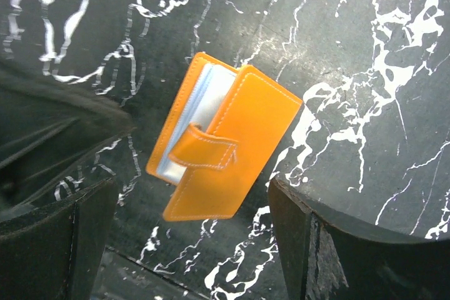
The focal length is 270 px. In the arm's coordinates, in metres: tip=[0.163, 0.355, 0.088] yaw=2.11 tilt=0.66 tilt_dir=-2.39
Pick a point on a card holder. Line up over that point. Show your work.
Card holder: at (233, 110)
Where the gripper would land: (199, 171)
Gap right in the picture ≈ 0.022 m
Gap up in the picture ≈ 0.038 m
Picture right, in the arm's axes = (cos(yaw), sin(yaw)) = (cos(2.11), sin(2.11)) = (-0.513, 0.858)
Picture up, in the arm's axes = (-sin(yaw), cos(yaw)) = (-0.858, -0.513)
Move = gap right × picture right + gap up × picture up = 0.022 × (-0.513, 0.858) + 0.038 × (-0.858, -0.513) = (-0.044, -0.001) m
New position = tip + move = (0.163, 0.355) + (-0.044, -0.001) = (0.119, 0.354) m
Distance to move = √((-0.044)² + (-0.001)²) = 0.044 m
Lined up to begin with (within 0.02 m)? 0.044 ≥ 0.02, so no
